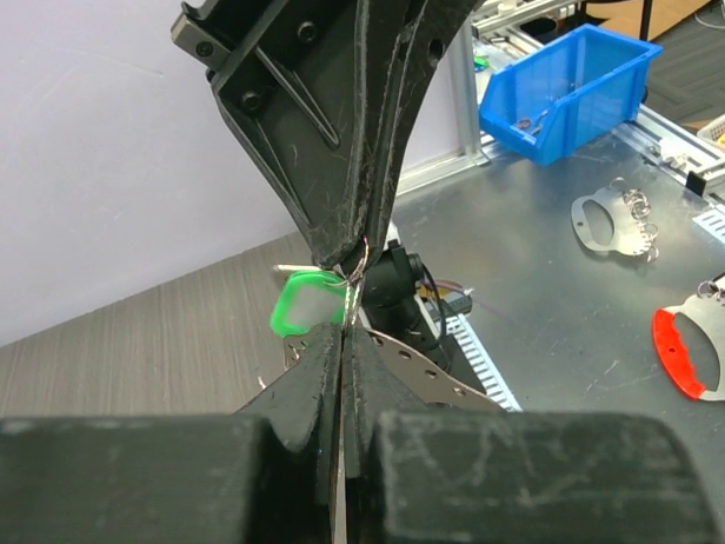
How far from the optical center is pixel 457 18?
0.557ft

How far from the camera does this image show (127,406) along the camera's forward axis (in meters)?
0.70

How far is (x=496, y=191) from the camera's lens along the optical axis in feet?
2.72

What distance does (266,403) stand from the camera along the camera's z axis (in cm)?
8.8

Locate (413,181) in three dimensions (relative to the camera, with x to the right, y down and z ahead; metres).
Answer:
(0.088, -0.156, 0.887)

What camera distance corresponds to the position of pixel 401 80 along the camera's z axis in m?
0.16

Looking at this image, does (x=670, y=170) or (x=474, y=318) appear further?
(x=670, y=170)

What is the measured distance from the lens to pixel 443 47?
0.17 m

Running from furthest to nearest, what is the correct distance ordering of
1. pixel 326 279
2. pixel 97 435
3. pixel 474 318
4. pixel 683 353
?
pixel 474 318 → pixel 683 353 → pixel 326 279 → pixel 97 435

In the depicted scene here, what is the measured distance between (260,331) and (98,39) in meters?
0.44

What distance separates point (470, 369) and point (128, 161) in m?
0.57

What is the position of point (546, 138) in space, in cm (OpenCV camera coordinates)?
(28.5, -20.7, 79.4)

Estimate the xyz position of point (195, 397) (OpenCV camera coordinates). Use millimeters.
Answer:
(-228, 172, 688)

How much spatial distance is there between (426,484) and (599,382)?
605 mm

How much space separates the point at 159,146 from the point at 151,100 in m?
0.07

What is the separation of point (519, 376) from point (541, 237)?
0.772 feet

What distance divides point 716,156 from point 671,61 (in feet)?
7.01

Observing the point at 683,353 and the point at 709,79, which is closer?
the point at 683,353

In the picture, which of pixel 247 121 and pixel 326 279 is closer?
pixel 326 279

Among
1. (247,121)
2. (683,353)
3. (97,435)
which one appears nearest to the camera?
(97,435)

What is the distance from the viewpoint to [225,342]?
74.7 centimetres

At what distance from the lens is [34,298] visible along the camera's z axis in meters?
0.85

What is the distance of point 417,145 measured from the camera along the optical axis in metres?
0.89
